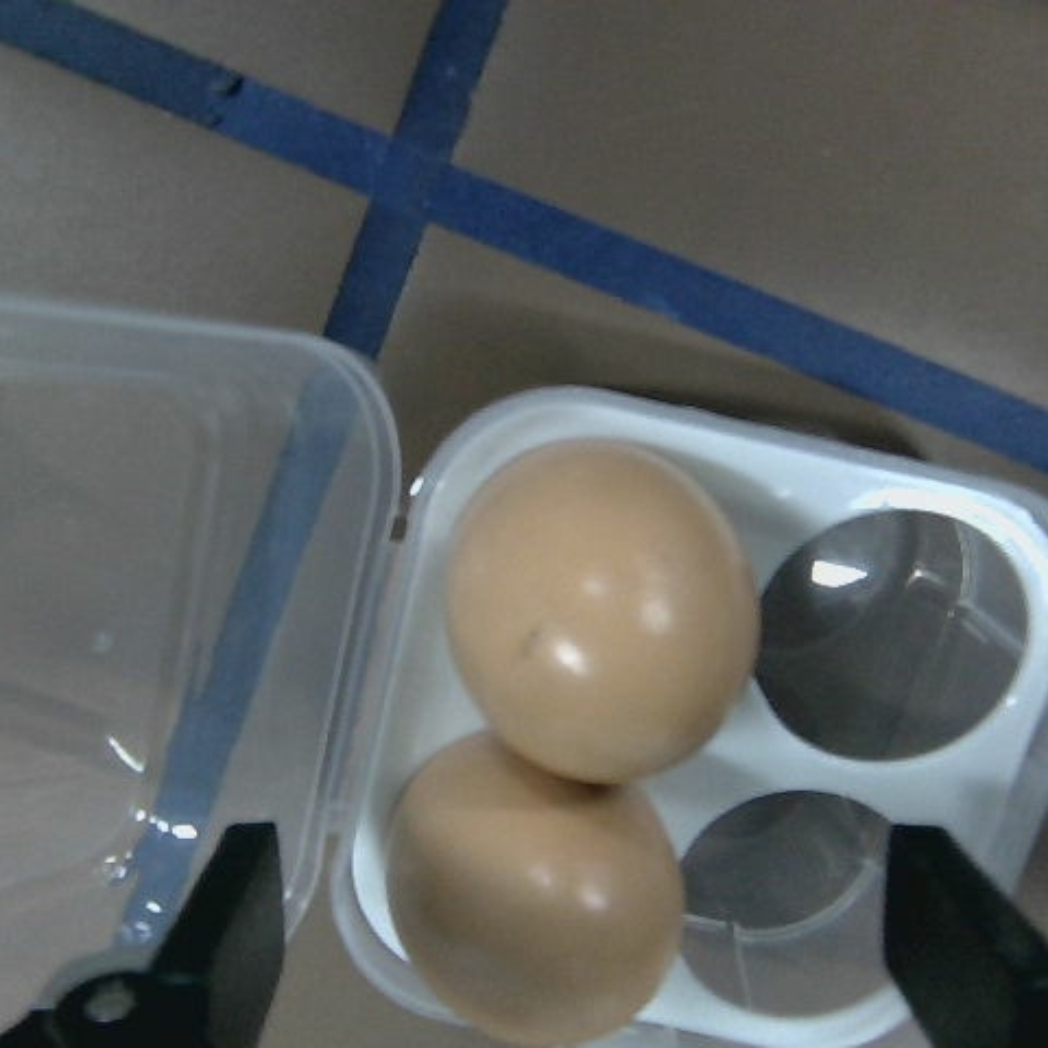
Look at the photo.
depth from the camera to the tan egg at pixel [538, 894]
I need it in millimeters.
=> 130 millimeters
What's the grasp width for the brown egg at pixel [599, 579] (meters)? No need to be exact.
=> 0.04 meters
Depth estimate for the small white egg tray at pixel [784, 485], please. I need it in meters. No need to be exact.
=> 0.14 meters
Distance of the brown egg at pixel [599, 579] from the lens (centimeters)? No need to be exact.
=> 12 centimeters
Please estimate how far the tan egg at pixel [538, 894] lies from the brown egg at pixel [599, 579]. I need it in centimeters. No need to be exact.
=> 4 centimeters
